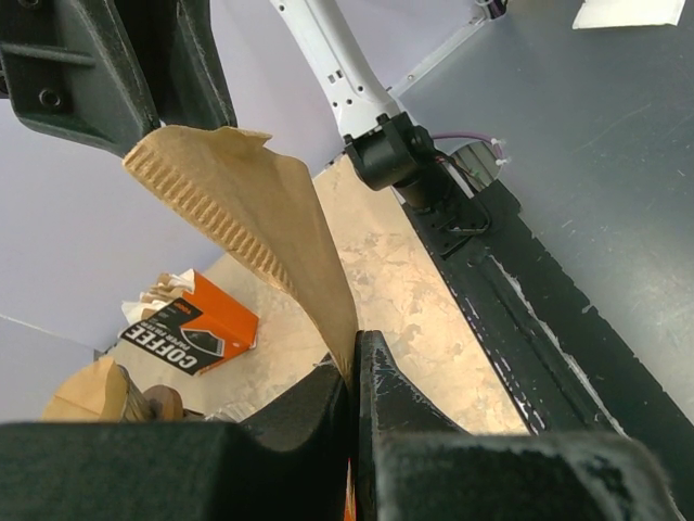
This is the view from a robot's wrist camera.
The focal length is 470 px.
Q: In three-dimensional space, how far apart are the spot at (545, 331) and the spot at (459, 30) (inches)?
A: About 22.2 in.
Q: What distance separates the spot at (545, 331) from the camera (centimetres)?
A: About 43.6 cm.
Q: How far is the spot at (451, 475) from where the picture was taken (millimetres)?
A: About 31 mm.
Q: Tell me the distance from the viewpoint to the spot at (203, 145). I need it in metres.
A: About 0.108 m.
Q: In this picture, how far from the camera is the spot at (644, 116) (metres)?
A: About 0.479 m.
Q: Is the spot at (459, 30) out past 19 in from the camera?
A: Yep.
